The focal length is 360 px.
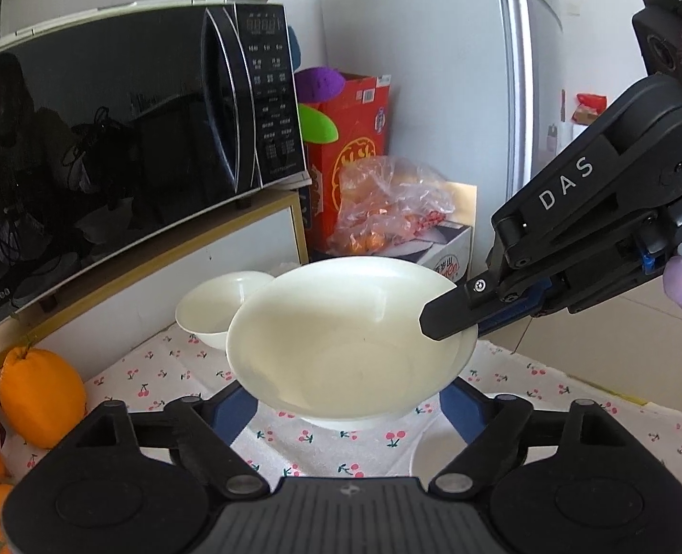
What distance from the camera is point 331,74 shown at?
17.60 inches

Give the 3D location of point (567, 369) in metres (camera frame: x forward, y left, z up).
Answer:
(0.685, -0.523, -0.209)

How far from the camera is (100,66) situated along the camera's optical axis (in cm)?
23.6

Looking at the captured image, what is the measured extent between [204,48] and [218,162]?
13.7cm

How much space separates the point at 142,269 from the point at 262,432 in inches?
9.76

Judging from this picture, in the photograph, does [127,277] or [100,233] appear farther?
[127,277]

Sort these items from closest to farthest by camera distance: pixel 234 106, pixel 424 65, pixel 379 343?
pixel 379 343 → pixel 234 106 → pixel 424 65

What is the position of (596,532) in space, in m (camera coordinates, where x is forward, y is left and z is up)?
(0.035, -0.042, -0.042)

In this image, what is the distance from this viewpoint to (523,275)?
115 mm

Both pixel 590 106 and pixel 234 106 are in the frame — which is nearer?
pixel 234 106

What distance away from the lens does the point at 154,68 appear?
281mm

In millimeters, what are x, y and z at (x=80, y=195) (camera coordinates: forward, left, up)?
(267, 249, 81)

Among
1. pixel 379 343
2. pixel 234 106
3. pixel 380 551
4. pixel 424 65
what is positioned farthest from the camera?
pixel 424 65

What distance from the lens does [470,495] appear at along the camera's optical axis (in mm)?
53

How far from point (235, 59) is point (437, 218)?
501 mm

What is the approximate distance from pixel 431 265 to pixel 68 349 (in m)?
0.605

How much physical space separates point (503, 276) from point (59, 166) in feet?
1.175

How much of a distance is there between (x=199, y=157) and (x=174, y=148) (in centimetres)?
3.3

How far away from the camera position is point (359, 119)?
66.0 cm

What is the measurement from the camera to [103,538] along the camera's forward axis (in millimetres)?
36

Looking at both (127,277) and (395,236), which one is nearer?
(127,277)

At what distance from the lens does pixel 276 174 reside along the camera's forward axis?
44.0cm

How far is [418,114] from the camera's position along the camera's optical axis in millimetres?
738
